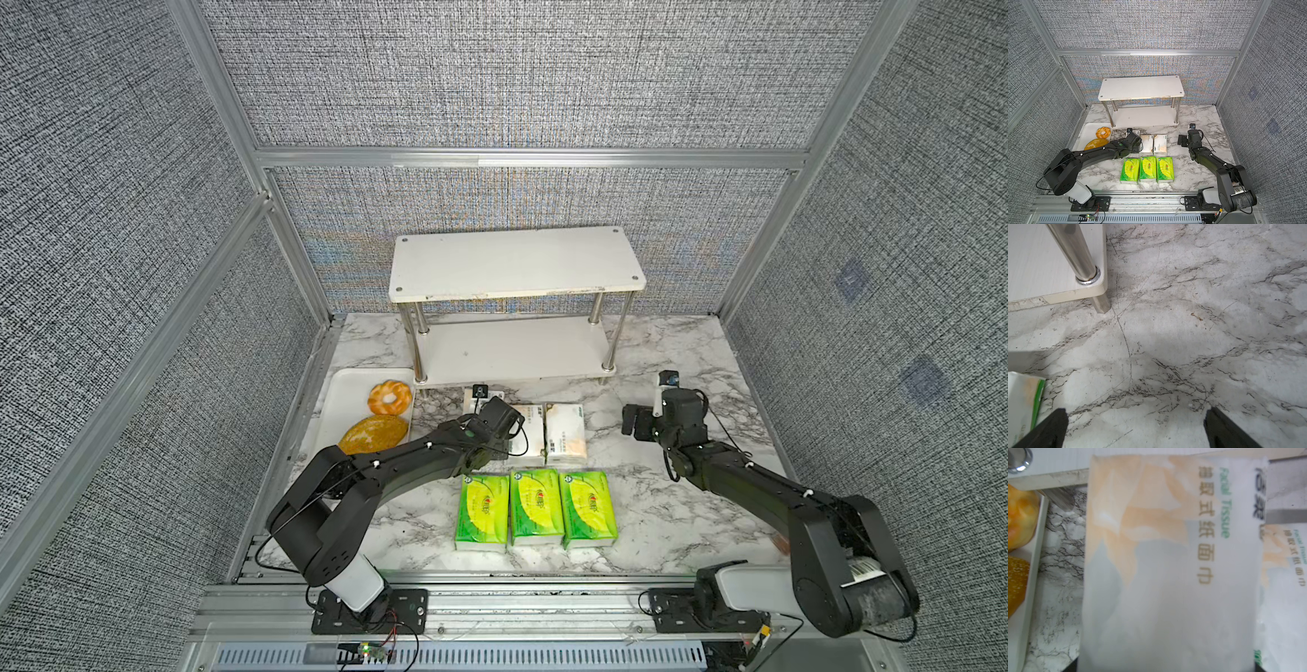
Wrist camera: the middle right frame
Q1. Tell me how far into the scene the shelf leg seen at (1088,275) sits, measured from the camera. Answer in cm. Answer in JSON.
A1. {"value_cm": 16.7}

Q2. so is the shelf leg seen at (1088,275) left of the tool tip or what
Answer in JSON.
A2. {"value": true}

